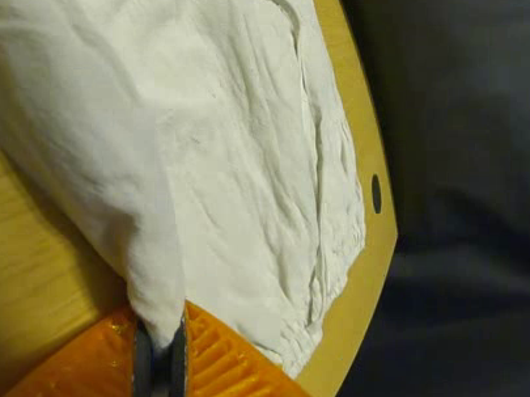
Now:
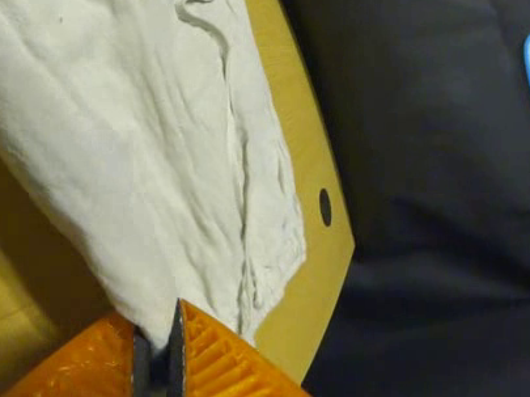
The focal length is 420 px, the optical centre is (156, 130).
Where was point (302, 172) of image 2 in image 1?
[361, 156]
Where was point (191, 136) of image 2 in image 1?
[278, 113]
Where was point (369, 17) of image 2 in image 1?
[425, 4]
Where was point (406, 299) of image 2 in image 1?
[445, 292]
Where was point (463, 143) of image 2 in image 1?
[513, 135]
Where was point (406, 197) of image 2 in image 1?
[454, 188]
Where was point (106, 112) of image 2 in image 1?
[201, 81]
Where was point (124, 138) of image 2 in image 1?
[218, 110]
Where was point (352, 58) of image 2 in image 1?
[407, 44]
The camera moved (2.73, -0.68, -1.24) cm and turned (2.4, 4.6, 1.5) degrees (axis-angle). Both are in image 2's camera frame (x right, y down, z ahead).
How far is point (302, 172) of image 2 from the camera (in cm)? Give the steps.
Match in image 1: (361, 156)
Lens distortion: too large to triangulate
Depth by eye ~ 48.0 cm
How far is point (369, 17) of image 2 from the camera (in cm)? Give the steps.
Match in image 1: (425, 4)
Lens distortion: too large to triangulate
Depth by eye ~ 53.5 cm
